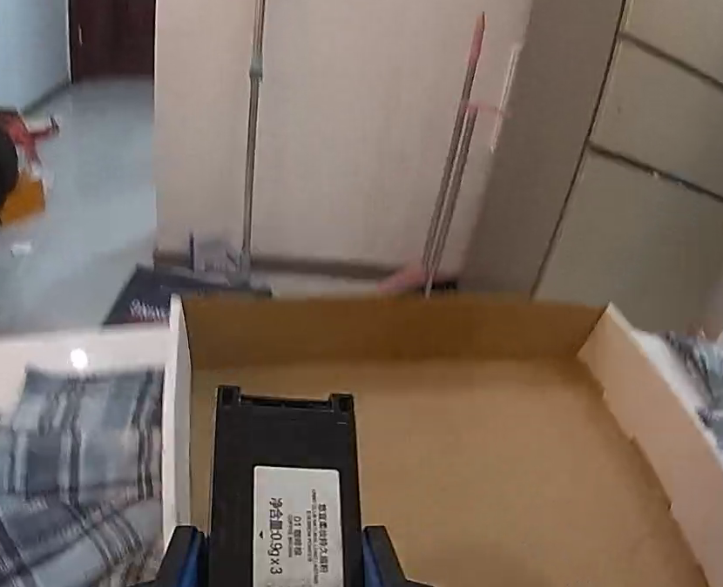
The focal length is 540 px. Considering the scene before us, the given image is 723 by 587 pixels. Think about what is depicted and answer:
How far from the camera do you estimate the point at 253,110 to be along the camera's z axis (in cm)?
133.4

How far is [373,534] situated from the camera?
0.105 metres

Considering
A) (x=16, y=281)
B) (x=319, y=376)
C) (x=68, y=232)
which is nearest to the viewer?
(x=319, y=376)

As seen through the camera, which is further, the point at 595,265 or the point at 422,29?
the point at 422,29

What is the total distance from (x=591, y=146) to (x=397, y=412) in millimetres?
971

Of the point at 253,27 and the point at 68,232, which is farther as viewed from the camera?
the point at 68,232

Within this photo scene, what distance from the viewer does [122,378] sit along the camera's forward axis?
237 millimetres

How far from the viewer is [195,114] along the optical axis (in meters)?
1.346

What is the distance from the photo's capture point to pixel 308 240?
63.06 inches

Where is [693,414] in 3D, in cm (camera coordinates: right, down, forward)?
(17.3, 5.1, 23.1)

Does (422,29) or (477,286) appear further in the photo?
(477,286)

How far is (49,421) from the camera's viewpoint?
20.2 centimetres

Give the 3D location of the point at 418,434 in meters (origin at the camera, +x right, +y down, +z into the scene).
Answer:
(0.027, 0.064, 0.239)

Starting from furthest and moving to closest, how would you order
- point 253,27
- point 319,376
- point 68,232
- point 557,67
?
point 68,232 > point 253,27 > point 557,67 > point 319,376

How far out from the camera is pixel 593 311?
28.9cm

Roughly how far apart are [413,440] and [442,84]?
132.8cm

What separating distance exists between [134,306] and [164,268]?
203 millimetres

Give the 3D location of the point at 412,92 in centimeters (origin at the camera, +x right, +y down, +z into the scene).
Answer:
(15.0, -55.0, 138.7)

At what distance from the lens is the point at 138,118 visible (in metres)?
2.859

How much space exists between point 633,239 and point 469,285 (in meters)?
0.605

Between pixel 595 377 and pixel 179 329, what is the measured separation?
23.5cm

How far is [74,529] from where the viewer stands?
16.7cm

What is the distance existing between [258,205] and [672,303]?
3.842ft
